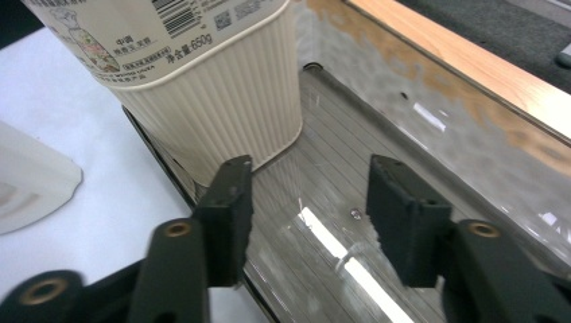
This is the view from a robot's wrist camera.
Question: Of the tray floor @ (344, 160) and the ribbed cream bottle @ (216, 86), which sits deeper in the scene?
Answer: The tray floor

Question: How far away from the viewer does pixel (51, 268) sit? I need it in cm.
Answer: 20.9 centimetres

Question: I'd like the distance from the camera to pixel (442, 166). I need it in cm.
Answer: 21.0 centimetres

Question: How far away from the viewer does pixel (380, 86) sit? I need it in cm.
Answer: 21.6 centimetres

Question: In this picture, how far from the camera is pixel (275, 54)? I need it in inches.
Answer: 5.9 inches

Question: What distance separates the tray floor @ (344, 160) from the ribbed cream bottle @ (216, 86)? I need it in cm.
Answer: 11.7 centimetres

